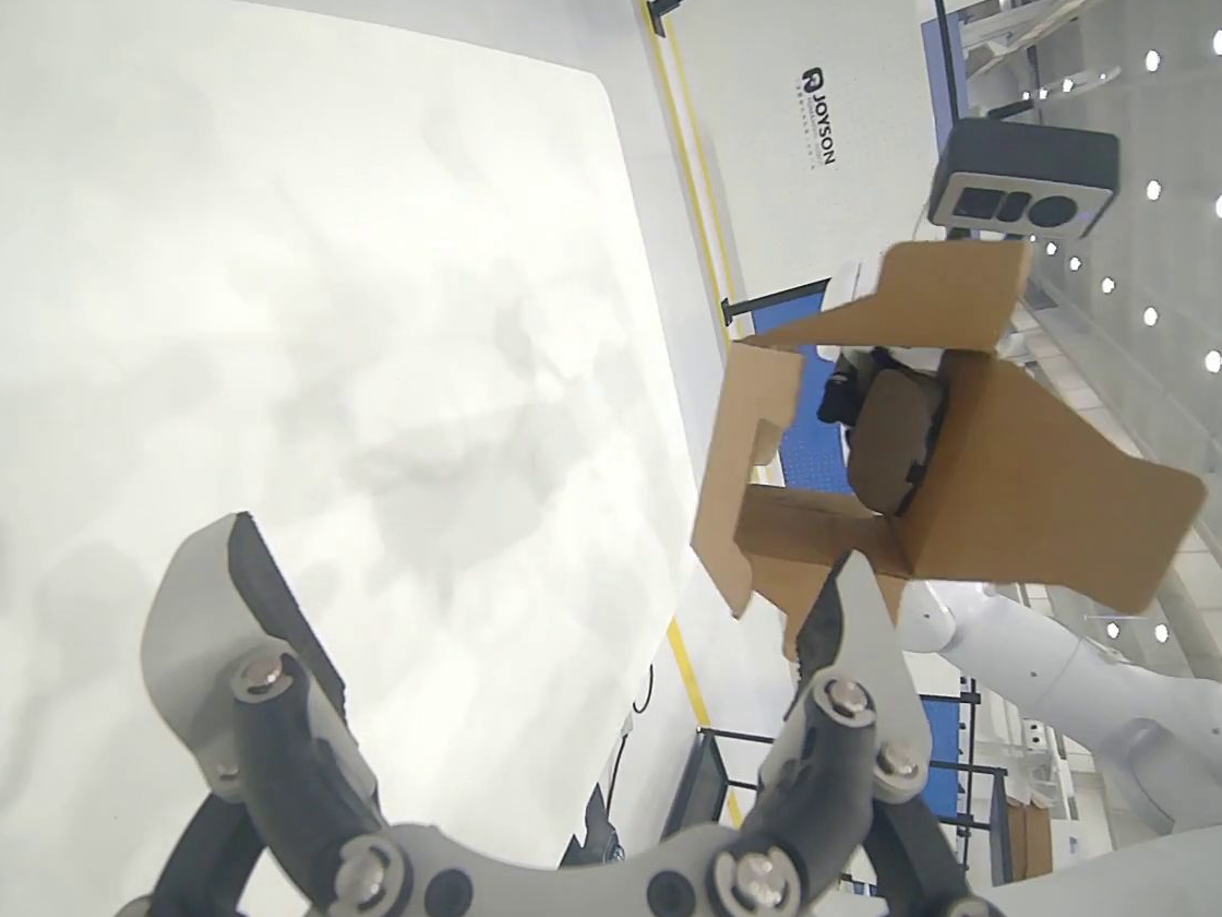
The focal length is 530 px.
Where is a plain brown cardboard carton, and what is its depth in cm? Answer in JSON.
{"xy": [1027, 493], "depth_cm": 14.8}
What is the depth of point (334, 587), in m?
0.27
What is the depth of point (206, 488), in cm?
21.6
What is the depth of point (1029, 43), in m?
3.73
